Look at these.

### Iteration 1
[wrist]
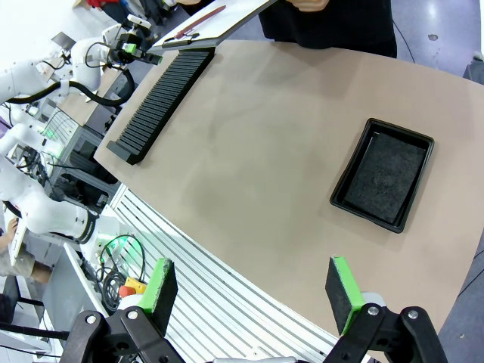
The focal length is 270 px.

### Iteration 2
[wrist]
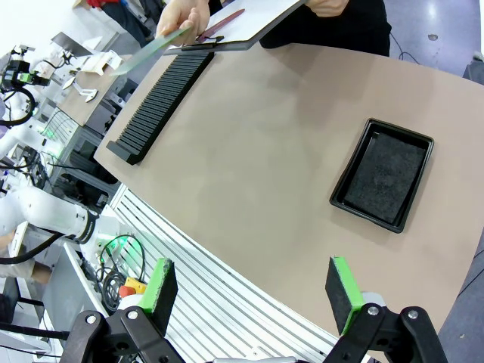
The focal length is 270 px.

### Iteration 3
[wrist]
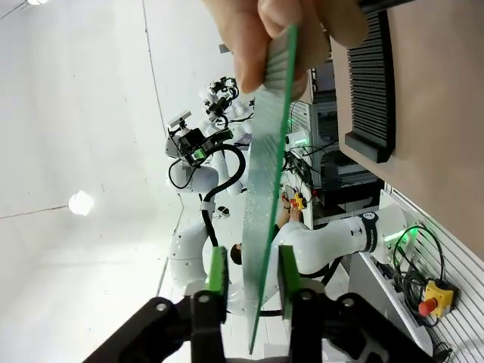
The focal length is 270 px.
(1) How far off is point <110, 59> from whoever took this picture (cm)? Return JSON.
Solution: {"answer_cm": 382.4}
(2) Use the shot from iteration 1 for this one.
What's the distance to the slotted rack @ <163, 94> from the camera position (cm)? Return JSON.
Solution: {"answer_cm": 85.8}
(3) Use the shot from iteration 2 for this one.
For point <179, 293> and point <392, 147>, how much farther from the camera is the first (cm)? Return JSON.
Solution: {"answer_cm": 28.9}
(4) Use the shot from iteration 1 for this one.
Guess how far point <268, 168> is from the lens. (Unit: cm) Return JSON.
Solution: {"answer_cm": 57.9}
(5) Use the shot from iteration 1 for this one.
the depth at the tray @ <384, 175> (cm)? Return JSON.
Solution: {"answer_cm": 44.4}
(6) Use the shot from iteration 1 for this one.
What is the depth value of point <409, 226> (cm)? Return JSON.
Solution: {"answer_cm": 40.0}
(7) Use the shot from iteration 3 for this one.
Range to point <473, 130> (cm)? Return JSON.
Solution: {"answer_cm": 29.2}
